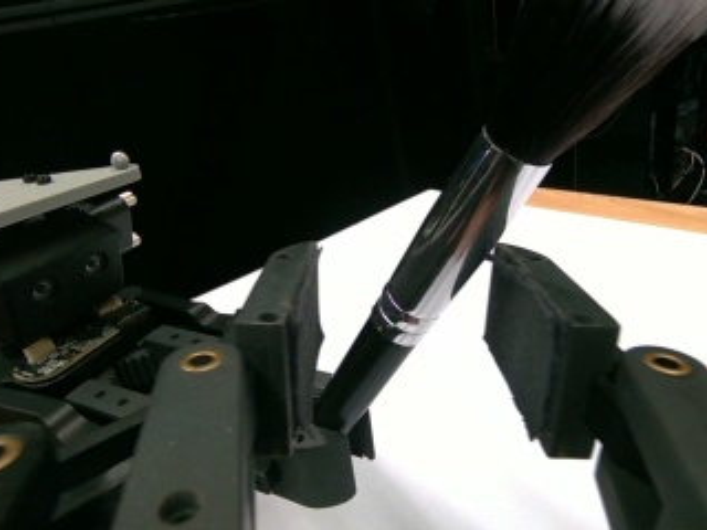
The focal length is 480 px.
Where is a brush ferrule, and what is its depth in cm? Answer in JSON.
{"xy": [493, 184], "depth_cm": 7.6}
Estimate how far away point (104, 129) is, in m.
0.908
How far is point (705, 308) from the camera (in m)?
0.304
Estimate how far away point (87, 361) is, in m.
0.156
